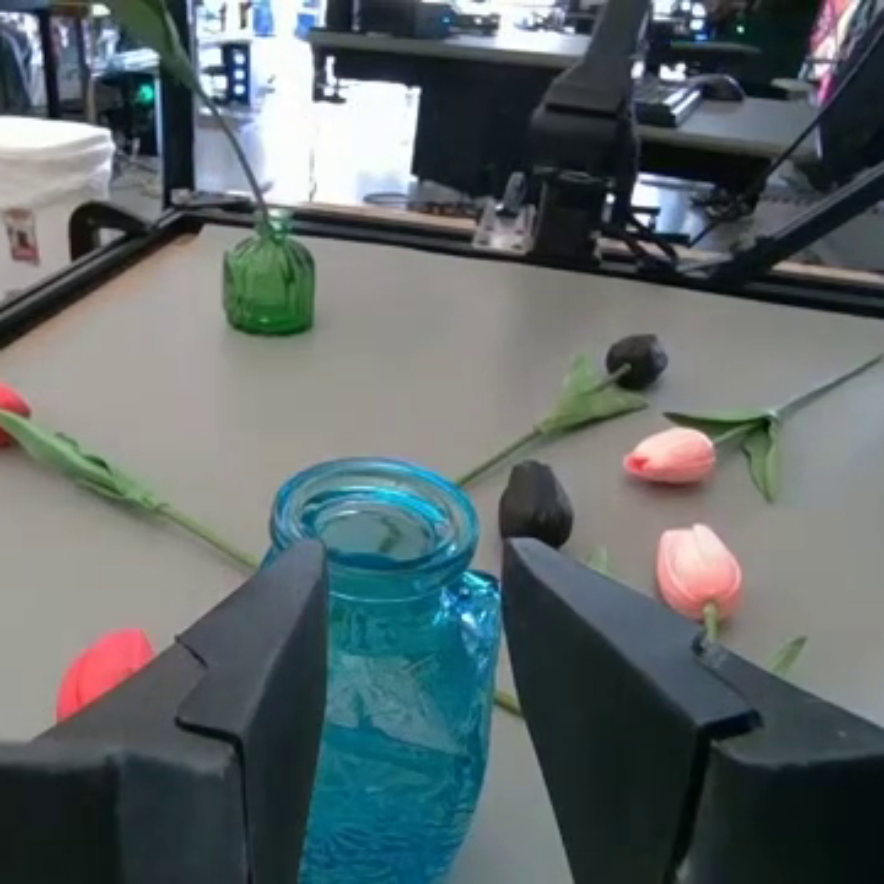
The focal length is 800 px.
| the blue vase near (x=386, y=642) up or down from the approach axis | down |
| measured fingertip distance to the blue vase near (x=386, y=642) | 6.4 centimeters |
